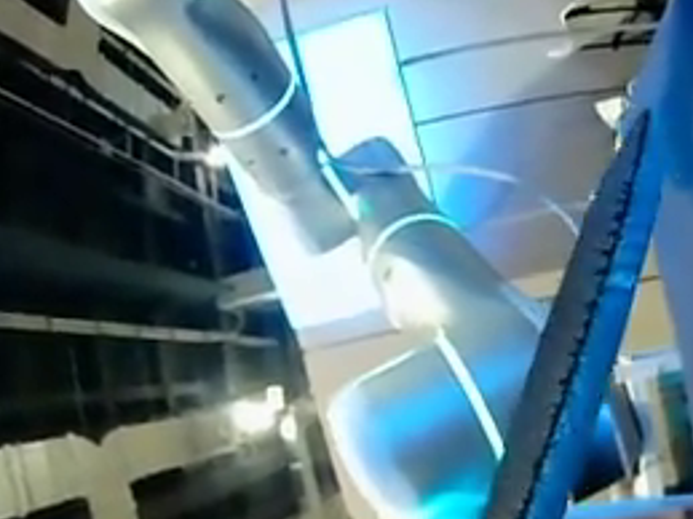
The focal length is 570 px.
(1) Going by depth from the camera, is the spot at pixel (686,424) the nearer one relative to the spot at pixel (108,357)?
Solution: yes
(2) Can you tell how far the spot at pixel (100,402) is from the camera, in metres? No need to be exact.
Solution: 4.1
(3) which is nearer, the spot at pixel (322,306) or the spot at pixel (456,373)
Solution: spot at pixel (456,373)
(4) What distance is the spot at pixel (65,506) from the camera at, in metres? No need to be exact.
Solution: 3.5
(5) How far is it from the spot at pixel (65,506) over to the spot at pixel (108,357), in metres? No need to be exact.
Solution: 1.2
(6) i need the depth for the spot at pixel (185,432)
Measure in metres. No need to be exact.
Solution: 4.7
